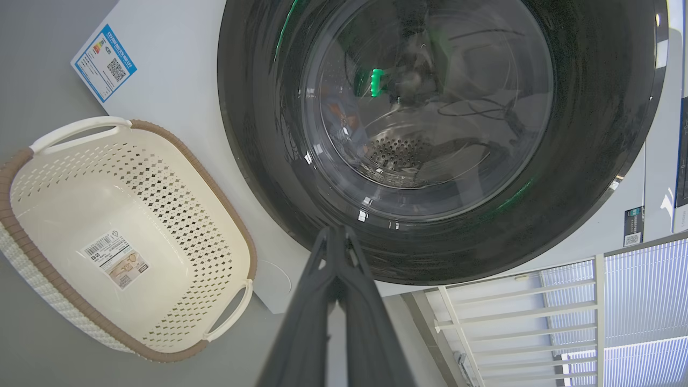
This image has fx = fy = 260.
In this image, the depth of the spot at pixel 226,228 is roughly 45.2 cm.
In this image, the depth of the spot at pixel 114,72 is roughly 37.6 cm.
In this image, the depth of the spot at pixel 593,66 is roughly 24.1 cm.
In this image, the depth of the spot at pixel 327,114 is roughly 36.6 cm.
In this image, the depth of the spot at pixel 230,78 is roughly 31.2 cm.
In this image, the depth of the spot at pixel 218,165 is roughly 42.0 cm.
